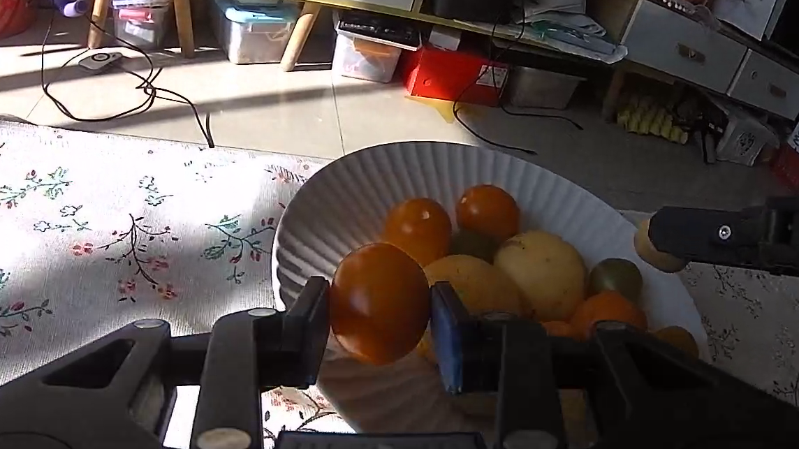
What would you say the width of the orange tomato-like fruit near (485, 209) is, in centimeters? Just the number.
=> 3.2
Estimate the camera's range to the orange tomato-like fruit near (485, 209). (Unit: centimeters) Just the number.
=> 24.4
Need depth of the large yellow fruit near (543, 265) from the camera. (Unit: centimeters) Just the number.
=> 22.0
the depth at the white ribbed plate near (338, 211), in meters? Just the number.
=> 0.229
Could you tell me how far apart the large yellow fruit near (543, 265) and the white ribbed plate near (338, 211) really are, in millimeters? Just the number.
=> 94
